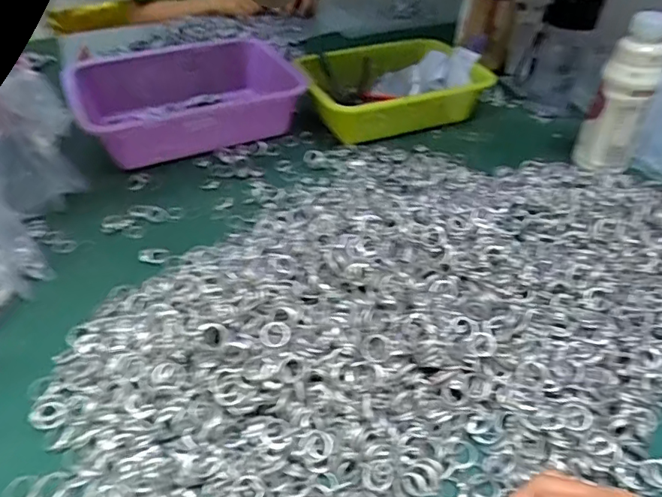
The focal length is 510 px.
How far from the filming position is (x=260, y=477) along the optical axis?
1.180ft

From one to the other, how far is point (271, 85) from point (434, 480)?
1.875 feet

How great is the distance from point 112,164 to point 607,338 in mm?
590

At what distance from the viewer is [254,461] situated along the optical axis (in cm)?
36.5

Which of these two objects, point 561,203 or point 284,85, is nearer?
point 561,203

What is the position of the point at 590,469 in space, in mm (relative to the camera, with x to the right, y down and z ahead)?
(185, 157, 364)

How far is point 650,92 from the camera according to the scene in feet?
2.04

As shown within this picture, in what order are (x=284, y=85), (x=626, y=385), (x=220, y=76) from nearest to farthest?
(x=626, y=385) < (x=284, y=85) < (x=220, y=76)

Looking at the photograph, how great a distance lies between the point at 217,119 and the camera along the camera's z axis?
70.3 cm

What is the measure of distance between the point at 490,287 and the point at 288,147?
15.41 inches

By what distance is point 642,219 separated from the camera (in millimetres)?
546

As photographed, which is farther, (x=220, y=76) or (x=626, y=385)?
(x=220, y=76)

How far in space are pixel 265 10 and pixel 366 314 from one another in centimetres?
90.0

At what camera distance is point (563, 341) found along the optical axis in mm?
439

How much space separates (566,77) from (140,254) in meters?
0.68

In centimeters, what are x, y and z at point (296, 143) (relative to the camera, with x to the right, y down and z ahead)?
(-5.0, -15.1, 73.8)

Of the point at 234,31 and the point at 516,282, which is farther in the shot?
the point at 234,31

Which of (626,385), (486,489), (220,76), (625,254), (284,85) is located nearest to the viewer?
(486,489)

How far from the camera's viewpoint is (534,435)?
1.247 ft

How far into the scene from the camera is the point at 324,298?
1.406ft

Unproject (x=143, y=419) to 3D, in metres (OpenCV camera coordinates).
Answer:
(-0.144, 0.131, 0.393)

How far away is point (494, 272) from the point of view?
46.1 cm

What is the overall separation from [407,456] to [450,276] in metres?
0.16
